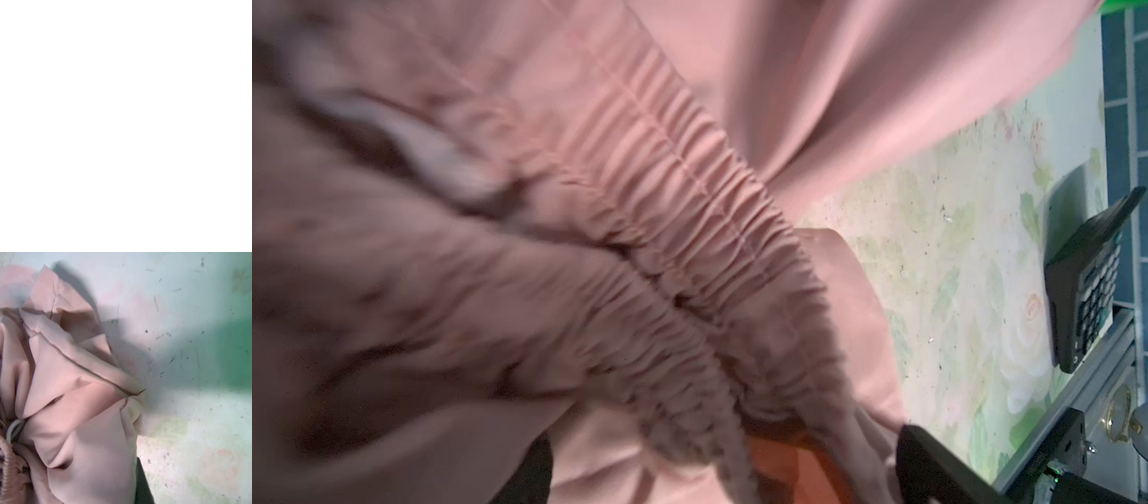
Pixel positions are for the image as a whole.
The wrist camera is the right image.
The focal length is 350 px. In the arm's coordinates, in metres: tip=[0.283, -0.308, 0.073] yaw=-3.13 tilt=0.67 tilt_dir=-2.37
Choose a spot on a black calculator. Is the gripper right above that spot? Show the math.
Black calculator: at (1091, 276)
Going straight down, the gripper lands at: (643, 361)
Error right in the image ≈ 0.410 m
Error up in the image ≈ 0.011 m
Image right, in the arm's axes = (cos(yaw), sin(yaw)) = (cos(-3.13), sin(-3.13)) = (-1.000, -0.012)
Image up, in the arm's axes = (-sin(yaw), cos(yaw)) = (0.012, -1.000)
Move = error right * image right + error up * image up = 0.410 * (-1.000, -0.012) + 0.011 * (0.012, -1.000) = (-0.410, -0.016) m
New position = tip + move = (0.283, -0.308) + (-0.410, -0.016) = (-0.127, -0.324) m
Distance to move = sqrt((-0.410)^2 + (-0.016)^2) = 0.410 m
Lined up (within 0.02 m)? 0.410 >= 0.02, so no
